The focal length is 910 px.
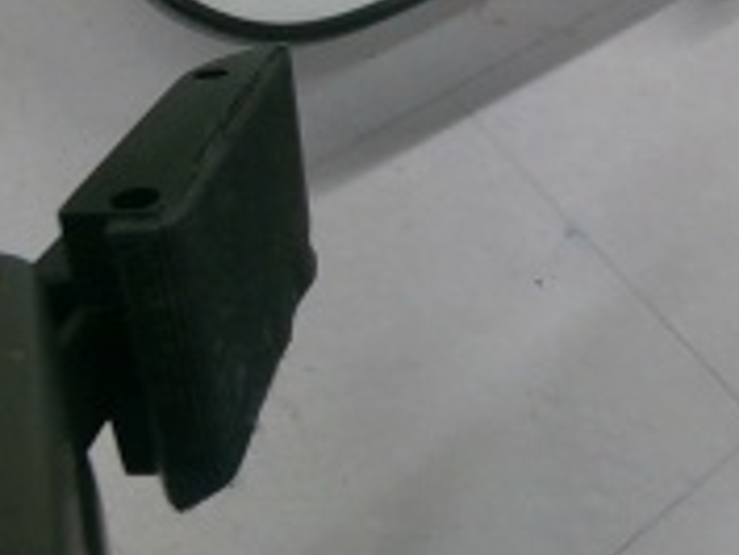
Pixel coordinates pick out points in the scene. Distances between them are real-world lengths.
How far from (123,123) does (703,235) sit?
118 millimetres

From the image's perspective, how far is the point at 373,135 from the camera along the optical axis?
18.6cm

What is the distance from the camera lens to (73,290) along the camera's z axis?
8.3 cm

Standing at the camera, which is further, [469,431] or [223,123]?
[469,431]

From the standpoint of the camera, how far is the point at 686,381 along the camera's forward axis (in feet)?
0.50

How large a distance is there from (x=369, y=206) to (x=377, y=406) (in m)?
0.04

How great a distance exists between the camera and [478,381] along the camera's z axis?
0.16 meters

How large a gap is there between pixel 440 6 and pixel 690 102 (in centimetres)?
6.1

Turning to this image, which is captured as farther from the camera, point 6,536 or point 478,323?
point 478,323

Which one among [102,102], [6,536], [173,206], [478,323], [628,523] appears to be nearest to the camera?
[6,536]

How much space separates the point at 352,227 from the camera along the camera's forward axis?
6.90 inches

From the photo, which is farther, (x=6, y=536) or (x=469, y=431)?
(x=469, y=431)

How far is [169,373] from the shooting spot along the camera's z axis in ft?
0.27

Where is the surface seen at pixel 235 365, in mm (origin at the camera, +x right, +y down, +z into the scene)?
(-12, 8, 89)

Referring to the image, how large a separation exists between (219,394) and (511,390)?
0.264 ft

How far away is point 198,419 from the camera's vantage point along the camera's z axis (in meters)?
0.08

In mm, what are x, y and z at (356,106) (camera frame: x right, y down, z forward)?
(-2, -36, 190)

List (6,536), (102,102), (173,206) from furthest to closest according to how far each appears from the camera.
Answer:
(102,102) > (173,206) > (6,536)

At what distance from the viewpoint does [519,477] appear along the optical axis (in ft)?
0.48

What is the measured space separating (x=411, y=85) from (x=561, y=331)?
0.214 ft

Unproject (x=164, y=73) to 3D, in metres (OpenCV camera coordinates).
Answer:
(-0.042, -0.044, 0.200)

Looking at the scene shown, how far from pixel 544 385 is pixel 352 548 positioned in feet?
0.13

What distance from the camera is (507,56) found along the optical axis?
7.61 inches
